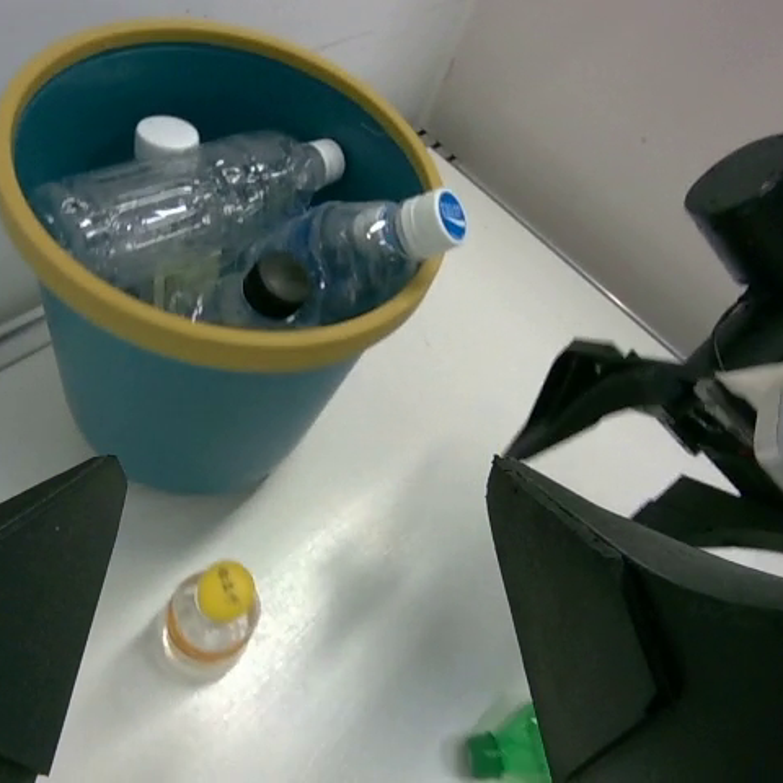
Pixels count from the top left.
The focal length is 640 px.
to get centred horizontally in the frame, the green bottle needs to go left.
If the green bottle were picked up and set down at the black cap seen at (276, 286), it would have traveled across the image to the left.
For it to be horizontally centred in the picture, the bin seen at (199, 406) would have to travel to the right.
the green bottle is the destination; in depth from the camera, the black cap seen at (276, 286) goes farther
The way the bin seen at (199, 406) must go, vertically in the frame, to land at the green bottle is down.
